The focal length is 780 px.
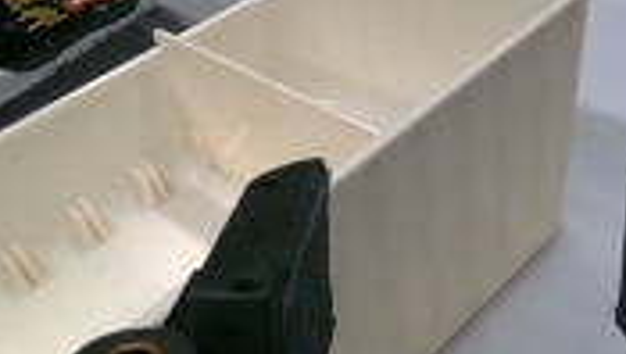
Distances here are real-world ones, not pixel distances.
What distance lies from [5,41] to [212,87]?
135 millimetres

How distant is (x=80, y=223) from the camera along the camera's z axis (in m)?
0.27

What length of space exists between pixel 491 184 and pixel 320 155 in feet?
0.19

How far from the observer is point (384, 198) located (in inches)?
6.16

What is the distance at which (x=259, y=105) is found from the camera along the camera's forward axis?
242mm

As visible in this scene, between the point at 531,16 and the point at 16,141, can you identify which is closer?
the point at 531,16

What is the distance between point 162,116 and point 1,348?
9.1 centimetres

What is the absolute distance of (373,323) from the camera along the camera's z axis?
0.18 metres

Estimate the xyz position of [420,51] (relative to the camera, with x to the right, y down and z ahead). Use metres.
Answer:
(0.038, -0.044, 0.267)

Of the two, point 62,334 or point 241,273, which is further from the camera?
point 62,334

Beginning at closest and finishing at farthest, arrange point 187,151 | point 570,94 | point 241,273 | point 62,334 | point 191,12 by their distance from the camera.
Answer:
point 241,273
point 570,94
point 62,334
point 187,151
point 191,12

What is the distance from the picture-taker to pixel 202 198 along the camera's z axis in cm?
28.8

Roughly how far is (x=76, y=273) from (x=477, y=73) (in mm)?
165

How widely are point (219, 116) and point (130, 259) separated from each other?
2.22 inches

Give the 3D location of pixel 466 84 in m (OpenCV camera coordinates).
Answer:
(0.032, -0.019, 0.159)

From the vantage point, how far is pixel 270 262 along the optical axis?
0.255 ft

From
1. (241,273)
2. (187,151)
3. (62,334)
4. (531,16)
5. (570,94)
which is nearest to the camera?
(241,273)

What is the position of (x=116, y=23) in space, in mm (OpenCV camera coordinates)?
(-88, -70, 365)

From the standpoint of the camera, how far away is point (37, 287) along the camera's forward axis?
0.869 ft

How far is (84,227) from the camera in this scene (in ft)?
0.89

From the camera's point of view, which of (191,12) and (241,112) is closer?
(241,112)

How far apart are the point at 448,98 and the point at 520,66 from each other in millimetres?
27

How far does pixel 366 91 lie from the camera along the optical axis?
0.989 ft
